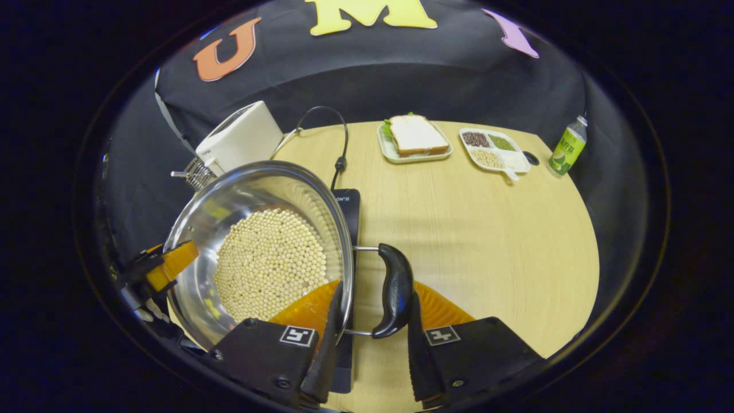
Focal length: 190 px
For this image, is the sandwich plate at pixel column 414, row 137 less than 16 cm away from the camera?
No.

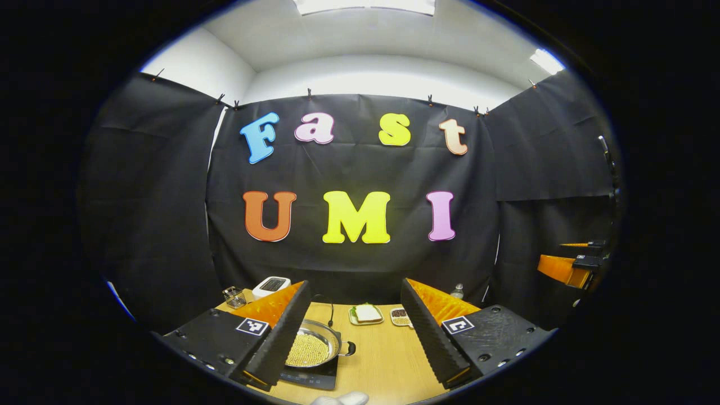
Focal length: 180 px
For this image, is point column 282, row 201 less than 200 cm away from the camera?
Yes.

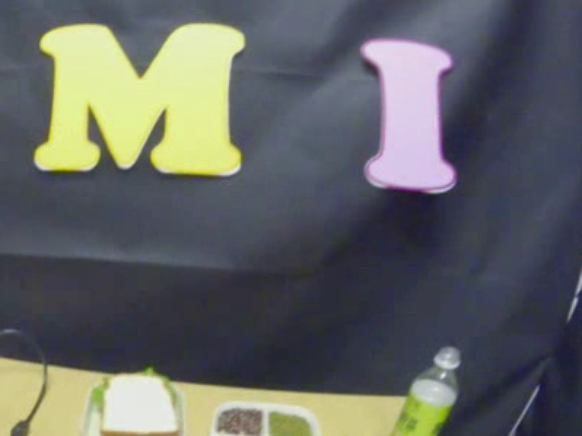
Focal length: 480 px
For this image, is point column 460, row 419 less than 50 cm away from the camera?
No.

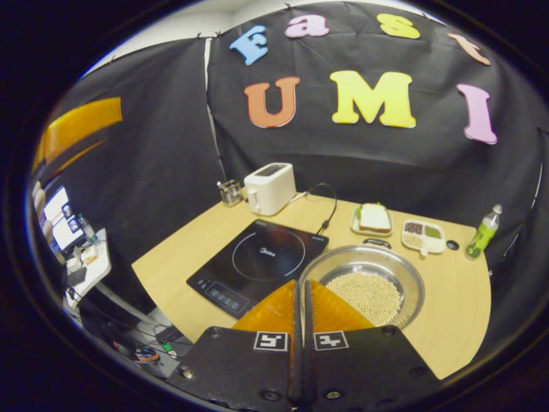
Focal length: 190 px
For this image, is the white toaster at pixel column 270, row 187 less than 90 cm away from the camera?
Yes.

